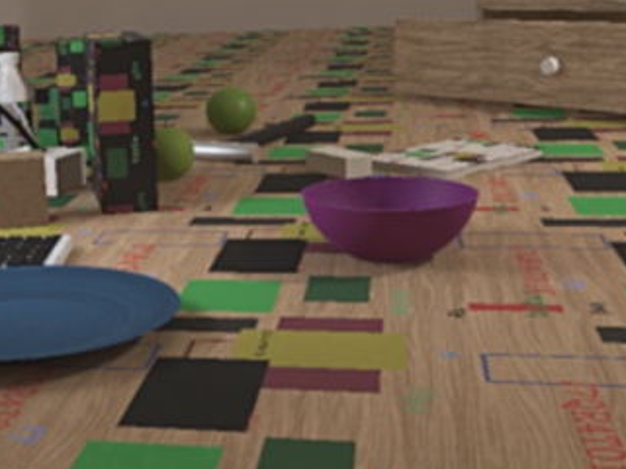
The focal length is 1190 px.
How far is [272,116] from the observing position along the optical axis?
209.4 cm

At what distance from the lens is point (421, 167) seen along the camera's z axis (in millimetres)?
1524

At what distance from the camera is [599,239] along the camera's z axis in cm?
119.7

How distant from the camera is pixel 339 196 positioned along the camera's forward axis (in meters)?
1.196

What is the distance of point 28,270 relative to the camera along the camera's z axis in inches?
40.61

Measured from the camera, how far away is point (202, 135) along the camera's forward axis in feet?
6.212

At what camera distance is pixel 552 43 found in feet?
6.530

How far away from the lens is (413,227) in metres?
1.067

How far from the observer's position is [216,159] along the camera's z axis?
5.415ft
